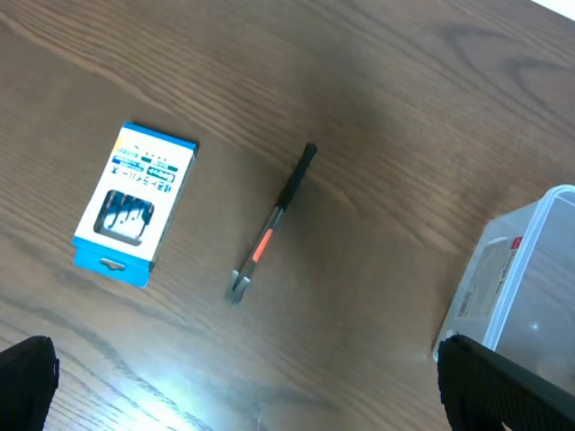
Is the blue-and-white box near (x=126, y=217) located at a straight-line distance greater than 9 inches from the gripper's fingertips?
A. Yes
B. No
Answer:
A
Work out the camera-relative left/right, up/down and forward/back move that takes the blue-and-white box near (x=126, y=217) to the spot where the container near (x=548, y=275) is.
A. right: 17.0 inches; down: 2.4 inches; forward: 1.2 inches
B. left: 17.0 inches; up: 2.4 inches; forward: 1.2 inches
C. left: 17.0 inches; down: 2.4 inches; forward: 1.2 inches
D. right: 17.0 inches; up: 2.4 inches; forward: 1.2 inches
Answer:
A
